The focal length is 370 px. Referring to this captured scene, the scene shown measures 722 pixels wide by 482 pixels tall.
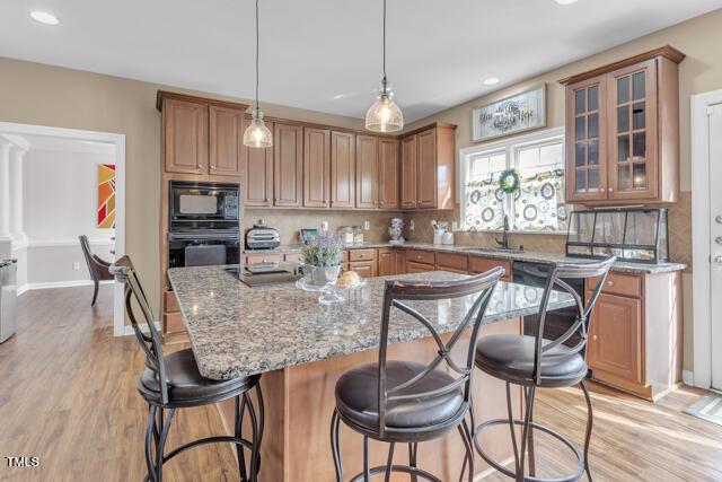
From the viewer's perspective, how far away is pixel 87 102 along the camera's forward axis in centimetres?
384

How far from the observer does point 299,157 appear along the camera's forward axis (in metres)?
4.72

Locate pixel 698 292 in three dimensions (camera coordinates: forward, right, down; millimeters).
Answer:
(2752, 2509, 385)

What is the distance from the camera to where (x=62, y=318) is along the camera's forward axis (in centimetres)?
465

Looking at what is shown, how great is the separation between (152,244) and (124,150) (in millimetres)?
1041

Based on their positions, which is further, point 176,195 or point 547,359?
point 176,195

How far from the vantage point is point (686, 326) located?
2.83 m

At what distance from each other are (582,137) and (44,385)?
4691 mm

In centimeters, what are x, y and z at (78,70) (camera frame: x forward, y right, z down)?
(379, -289, -174)

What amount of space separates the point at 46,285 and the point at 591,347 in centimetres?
844

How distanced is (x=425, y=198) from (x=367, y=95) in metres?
1.51

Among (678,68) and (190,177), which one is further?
(190,177)

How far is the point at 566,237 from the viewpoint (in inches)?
136

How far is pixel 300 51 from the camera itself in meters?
3.37

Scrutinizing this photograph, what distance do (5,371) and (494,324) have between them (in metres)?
3.76

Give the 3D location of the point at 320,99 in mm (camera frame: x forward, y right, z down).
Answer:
(4707, -509, -1791)

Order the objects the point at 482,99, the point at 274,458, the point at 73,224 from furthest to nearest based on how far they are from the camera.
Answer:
the point at 73,224, the point at 482,99, the point at 274,458

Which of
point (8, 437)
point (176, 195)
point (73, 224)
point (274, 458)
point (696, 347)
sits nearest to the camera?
point (274, 458)

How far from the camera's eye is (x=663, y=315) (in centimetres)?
269

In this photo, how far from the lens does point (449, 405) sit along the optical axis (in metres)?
1.11

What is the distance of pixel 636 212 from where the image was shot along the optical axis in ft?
9.62

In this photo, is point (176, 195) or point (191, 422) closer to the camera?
point (191, 422)

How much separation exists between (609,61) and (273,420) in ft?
12.7
